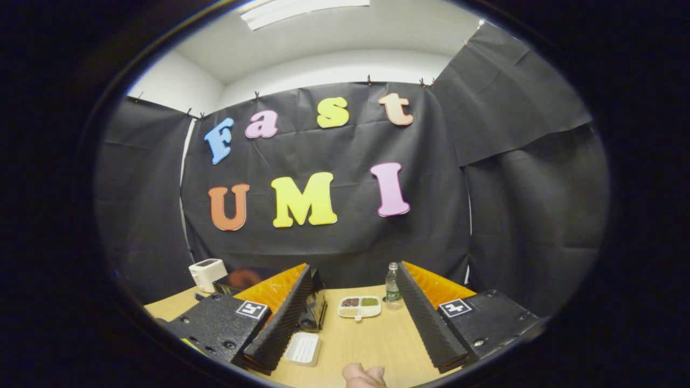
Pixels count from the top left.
Give me the range from the camera to the spot at pixel <446, 202>.
Its depth is about 85.5 cm.
Give me the range from the camera to the spot at pixel <486, 222>.
Its depth is about 66.7 cm.
Give me the range from the camera to the spot at pixel <349, 269>.
Its depth is about 86.8 cm.
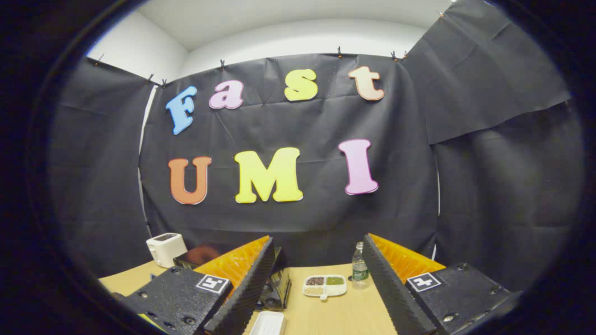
Give me the range from the camera to the spot at pixel <373, 292>.
Its depth is about 43.9 cm.
Give me the range from the camera to the spot at pixel <198, 101>.
Its depth is about 100.7 cm.
Give me the range from the camera to the spot at pixel <417, 234>.
Its depth is about 77.6 cm.
